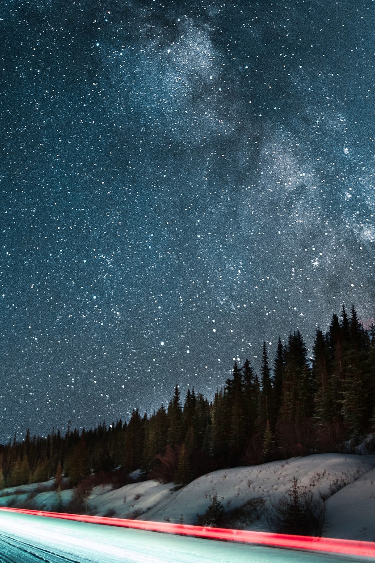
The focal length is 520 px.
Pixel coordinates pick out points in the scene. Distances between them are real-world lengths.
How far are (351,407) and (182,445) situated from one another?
56.2 ft

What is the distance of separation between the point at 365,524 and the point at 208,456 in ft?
148

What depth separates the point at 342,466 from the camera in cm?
3053

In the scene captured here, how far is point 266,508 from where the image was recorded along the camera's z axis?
2484cm

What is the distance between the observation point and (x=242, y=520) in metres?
24.8

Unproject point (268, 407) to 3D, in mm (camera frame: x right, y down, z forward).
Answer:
(10229, 16077, 67094)

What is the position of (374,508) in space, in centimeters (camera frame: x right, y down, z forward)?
(725, 885, 2088)

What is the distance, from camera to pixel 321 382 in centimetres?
5809

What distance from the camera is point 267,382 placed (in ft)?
261

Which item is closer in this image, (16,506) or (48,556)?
(48,556)

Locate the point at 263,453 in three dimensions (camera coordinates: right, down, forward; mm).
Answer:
(7132, 16220, 50046)

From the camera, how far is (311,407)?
6214 cm

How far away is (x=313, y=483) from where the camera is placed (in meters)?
28.1

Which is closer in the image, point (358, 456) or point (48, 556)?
point (48, 556)

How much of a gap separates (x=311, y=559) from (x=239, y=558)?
167cm

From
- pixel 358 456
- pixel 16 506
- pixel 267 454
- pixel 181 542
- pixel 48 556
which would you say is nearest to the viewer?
pixel 48 556

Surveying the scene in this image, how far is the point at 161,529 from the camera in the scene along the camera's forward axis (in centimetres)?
2682

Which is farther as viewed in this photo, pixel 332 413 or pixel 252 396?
pixel 252 396

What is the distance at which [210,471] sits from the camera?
159ft

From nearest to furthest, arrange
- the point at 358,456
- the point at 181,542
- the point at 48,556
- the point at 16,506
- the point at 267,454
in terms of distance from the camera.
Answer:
the point at 48,556, the point at 181,542, the point at 358,456, the point at 267,454, the point at 16,506

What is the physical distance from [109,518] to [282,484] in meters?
12.7

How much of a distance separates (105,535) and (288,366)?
53.9 meters

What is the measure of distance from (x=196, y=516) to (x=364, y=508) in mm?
11026
